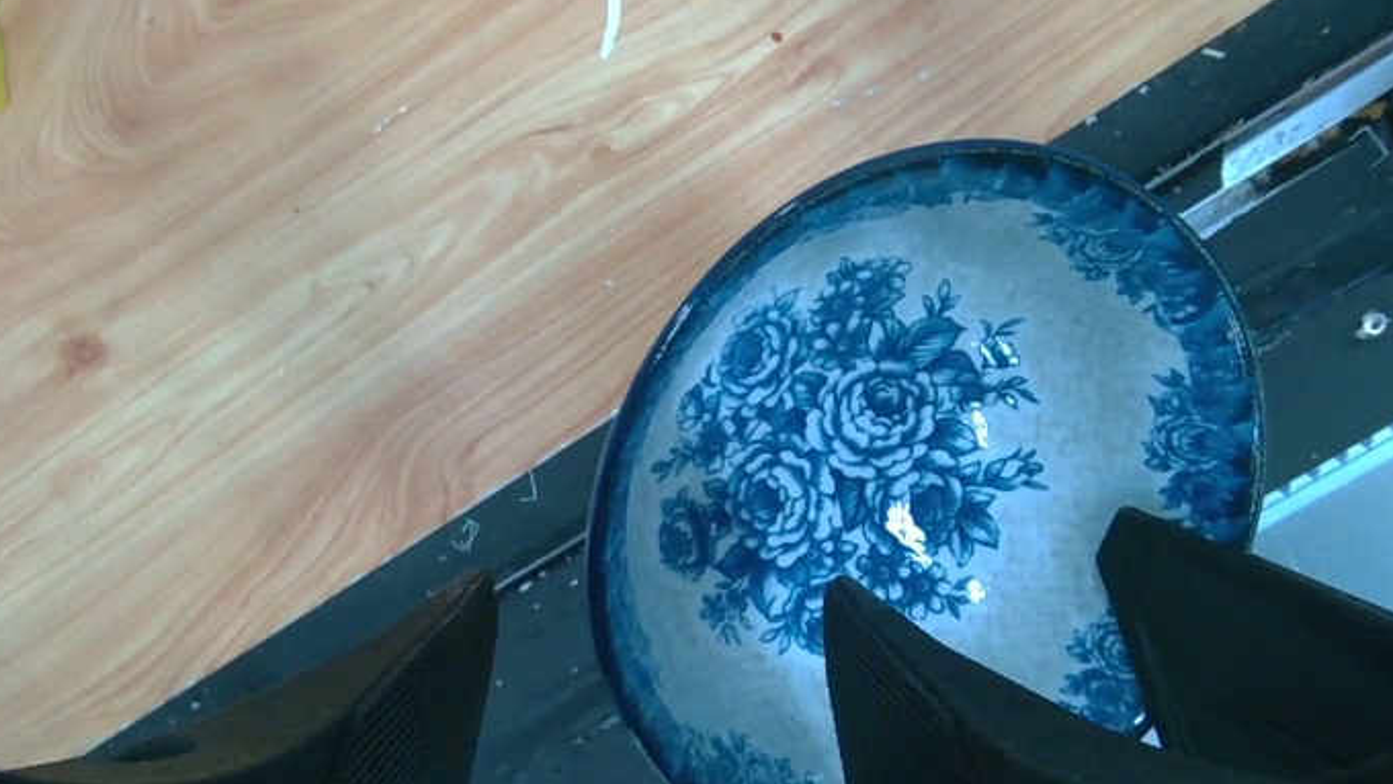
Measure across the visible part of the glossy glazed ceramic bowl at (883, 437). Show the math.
Physical size ≈ 11.4 cm
Edge pixels: (595, 636), (1239, 331)
Size in pixels = √((1239 − 595)² + (636 − 331)²) = 713 px
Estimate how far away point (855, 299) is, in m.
0.159
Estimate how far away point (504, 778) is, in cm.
33.7
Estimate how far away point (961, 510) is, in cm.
17.6
